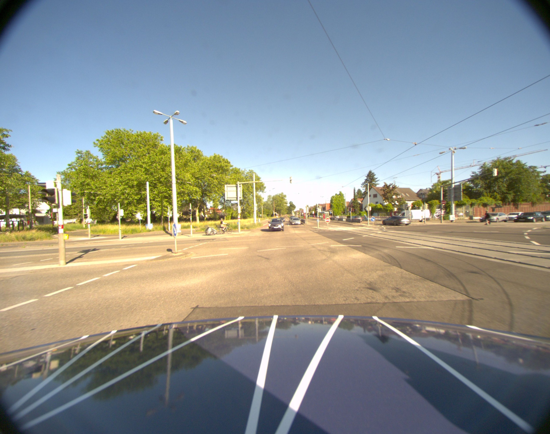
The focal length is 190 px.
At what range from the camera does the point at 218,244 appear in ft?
42.2

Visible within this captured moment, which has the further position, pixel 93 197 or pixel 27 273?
pixel 93 197

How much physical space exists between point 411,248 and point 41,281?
1399 cm

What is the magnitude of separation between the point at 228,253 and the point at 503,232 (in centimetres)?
2096

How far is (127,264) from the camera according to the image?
7.73m

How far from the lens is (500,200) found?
49155mm

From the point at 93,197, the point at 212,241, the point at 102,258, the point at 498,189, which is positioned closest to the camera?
the point at 102,258

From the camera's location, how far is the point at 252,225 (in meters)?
29.4

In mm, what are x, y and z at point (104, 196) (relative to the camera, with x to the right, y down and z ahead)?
(-29693, -3865, 33399)

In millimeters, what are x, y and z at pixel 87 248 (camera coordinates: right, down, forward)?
(-13112, 2040, 13457)

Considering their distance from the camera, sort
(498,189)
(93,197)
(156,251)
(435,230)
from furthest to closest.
(498,189), (93,197), (435,230), (156,251)

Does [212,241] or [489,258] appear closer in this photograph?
[489,258]

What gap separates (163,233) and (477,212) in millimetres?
61613

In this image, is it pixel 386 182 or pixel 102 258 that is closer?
pixel 102 258

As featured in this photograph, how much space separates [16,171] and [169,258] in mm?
60166

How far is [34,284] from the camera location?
5.50 meters

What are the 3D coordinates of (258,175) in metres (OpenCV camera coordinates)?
(-5.90, -14.58, 64.94)

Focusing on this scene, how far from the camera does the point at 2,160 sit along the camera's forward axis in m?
19.9

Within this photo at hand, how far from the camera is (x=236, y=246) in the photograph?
11.7m

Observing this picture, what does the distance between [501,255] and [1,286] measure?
53.8 feet

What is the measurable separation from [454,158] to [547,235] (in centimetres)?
2555

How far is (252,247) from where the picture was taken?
10994 millimetres

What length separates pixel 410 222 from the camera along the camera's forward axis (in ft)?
82.5
